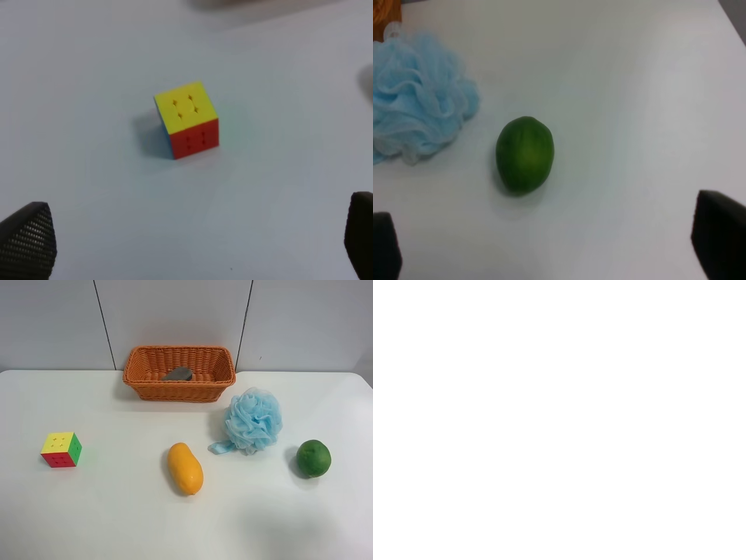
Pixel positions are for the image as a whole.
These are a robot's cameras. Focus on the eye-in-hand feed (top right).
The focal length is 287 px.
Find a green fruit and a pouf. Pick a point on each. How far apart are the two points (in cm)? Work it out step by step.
Green fruit: pixel (524, 155), depth ~ 24.3 cm
Pouf: pixel (416, 111), depth ~ 25.2 cm
Gap across the image ~ 10.1 cm
Depth gap = 25.2 - 24.3 = 0.9 cm
Straight-line distance = sqrt(gap across the image**2 + depth gap**2) = sqrt(10.1**2 + 0.9**2) = 10.1 cm
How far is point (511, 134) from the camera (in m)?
0.25
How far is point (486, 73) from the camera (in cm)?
35.5
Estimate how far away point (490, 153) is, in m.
0.29
